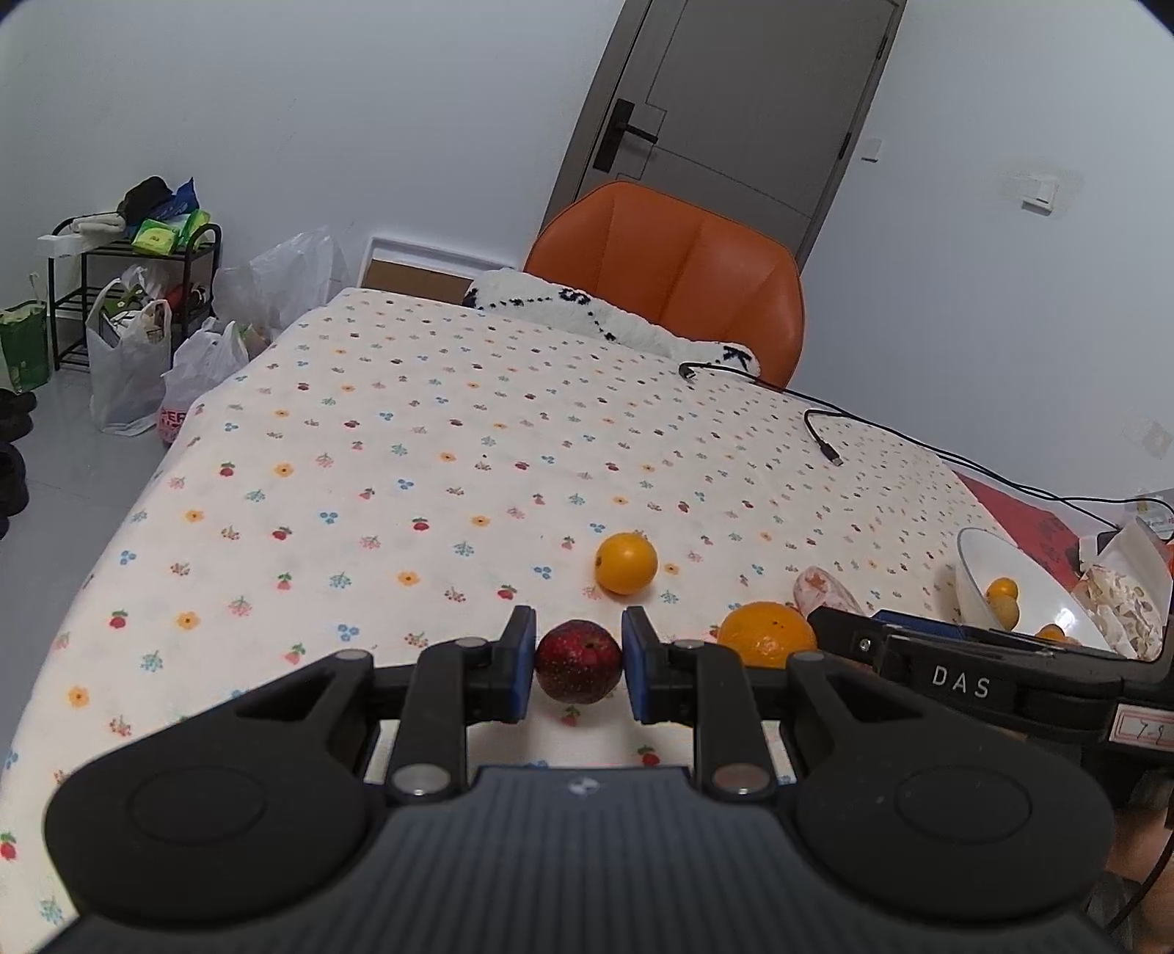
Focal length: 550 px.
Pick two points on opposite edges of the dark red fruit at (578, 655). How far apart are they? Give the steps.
Physical size ~ 2.3 cm
Edges: (578, 619), (578, 703)
Size in the image = 703 - 619 = 84 px
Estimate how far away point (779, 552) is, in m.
0.287
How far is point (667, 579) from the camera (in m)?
0.238
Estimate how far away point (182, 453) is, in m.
0.192
